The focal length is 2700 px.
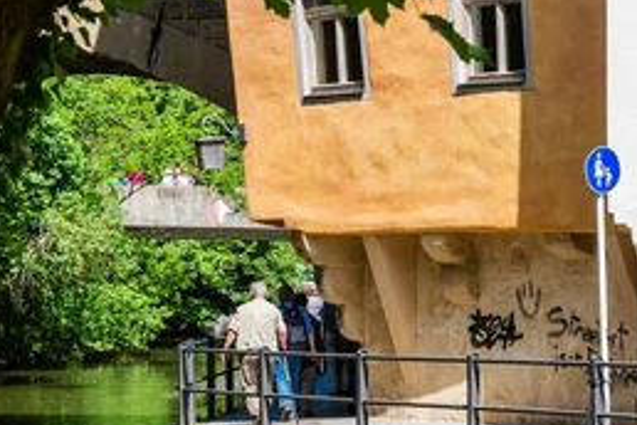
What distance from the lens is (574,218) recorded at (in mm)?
25233

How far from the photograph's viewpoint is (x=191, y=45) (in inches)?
1373

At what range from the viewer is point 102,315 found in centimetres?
6048

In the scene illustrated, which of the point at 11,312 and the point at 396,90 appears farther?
the point at 11,312

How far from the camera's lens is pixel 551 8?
25.3 m

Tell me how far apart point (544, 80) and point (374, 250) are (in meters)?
2.90

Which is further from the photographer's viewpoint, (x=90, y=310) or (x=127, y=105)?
(x=127, y=105)

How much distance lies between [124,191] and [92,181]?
17.0 ft

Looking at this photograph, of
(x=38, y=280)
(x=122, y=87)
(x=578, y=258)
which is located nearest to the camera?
(x=578, y=258)

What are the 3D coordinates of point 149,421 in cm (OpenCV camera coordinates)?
(-257, 317, 4091)

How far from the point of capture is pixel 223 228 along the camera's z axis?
5493cm

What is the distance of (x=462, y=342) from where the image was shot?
1082 inches

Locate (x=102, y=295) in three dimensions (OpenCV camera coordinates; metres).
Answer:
(-4.81, 1.84, 59.93)

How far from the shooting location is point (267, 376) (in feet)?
81.4

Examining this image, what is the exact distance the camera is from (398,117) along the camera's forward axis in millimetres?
26229

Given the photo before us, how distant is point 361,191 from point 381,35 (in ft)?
5.31

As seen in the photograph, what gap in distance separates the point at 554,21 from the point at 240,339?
14.9ft

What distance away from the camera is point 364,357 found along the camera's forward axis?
72.3 feet

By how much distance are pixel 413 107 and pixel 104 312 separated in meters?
35.3

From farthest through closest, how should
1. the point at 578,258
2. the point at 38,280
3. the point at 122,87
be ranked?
the point at 122,87
the point at 38,280
the point at 578,258

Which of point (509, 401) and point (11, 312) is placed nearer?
point (509, 401)

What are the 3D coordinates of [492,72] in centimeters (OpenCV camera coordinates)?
(166, -133, 2575)

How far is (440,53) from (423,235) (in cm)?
202
